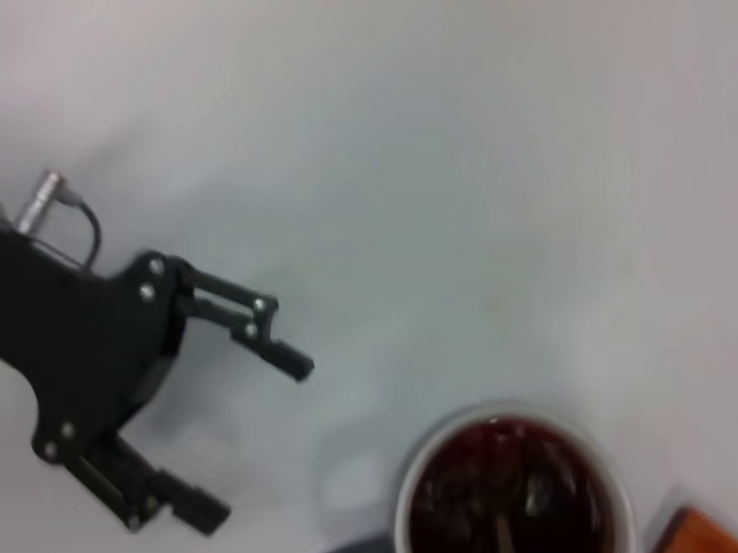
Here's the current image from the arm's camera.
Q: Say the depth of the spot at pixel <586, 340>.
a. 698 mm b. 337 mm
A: b
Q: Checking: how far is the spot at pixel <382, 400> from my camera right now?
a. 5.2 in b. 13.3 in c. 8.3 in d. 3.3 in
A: b
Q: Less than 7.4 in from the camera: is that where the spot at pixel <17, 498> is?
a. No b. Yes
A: a
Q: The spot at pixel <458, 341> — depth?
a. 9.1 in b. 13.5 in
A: b
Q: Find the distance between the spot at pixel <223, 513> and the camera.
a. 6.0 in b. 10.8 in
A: b
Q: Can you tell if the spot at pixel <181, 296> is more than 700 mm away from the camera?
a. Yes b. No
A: b
